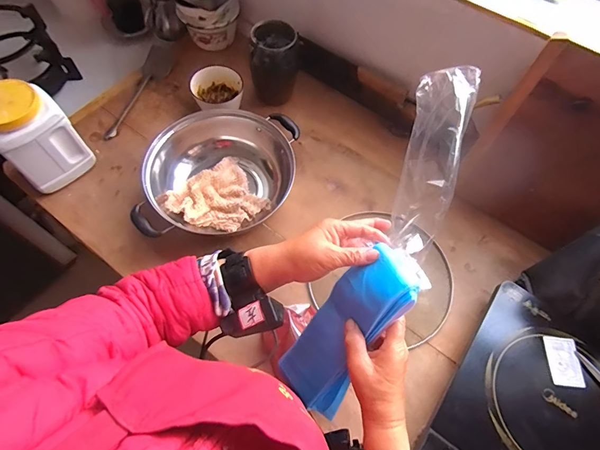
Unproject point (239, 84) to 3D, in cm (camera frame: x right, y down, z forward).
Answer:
(-13.3, -30.9, 81.4)

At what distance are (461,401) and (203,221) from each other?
0.516 meters

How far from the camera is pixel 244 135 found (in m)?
0.748

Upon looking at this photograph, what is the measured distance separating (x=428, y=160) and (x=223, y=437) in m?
0.359

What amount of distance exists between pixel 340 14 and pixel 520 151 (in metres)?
0.567

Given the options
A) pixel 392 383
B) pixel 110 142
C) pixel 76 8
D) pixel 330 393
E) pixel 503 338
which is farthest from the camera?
pixel 76 8

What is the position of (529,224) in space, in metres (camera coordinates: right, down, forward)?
(0.441, -0.001, 0.709)

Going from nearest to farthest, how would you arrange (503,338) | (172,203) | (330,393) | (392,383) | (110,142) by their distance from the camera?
(392,383)
(330,393)
(503,338)
(172,203)
(110,142)

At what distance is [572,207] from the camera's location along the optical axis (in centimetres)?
63.9

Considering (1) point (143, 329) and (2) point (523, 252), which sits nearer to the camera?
(1) point (143, 329)

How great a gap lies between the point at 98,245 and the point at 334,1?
776 millimetres

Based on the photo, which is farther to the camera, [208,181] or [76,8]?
[76,8]

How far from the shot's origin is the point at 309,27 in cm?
94.2

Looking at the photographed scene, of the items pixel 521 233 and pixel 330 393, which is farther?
pixel 521 233

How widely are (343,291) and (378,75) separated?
1.857 ft

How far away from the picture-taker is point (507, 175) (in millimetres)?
677

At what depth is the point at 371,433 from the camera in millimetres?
376

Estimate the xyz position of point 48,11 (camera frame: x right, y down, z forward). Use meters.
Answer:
(-0.703, -0.595, 1.035)

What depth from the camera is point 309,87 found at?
853 mm

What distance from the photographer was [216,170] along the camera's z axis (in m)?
0.733

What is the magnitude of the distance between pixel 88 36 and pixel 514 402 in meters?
1.268

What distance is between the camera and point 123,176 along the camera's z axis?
29.11 inches

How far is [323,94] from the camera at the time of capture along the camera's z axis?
0.858 meters
